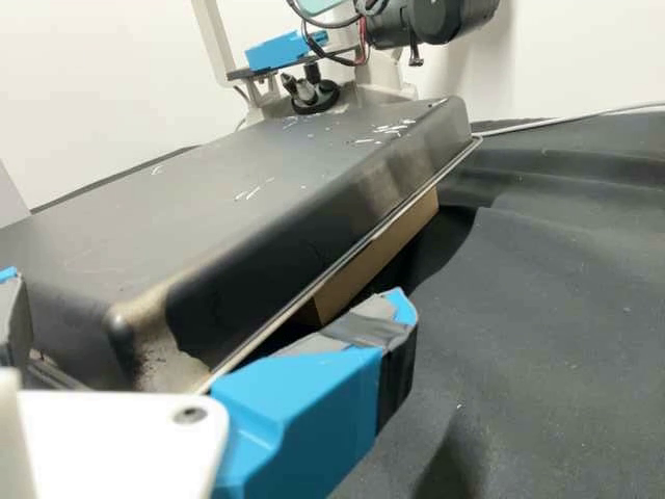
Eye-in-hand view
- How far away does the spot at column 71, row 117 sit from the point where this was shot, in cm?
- Approximately 111.0cm.
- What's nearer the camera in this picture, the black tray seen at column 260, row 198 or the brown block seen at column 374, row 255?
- The nearer one is the black tray.
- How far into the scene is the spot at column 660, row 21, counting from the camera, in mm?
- I'd estimate 553mm.
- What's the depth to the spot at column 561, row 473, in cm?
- I'd say 20.1cm.
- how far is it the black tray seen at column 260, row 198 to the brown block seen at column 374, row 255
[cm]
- Looks like 13.8cm.
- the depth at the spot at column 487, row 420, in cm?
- It's roughly 23.5cm from the lens.
